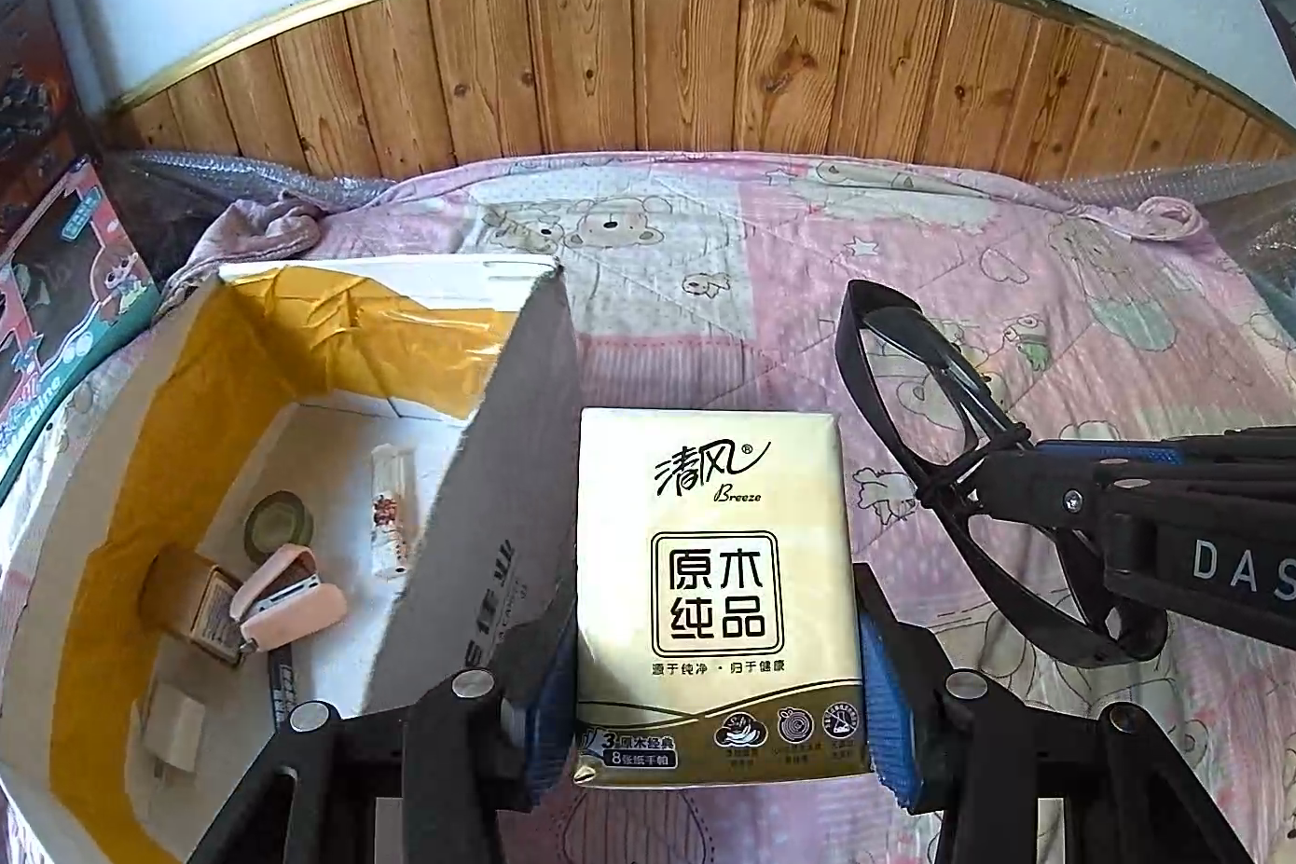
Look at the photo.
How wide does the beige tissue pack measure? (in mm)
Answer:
47 mm.
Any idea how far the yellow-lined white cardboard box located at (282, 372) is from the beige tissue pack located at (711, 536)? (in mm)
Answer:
335 mm.
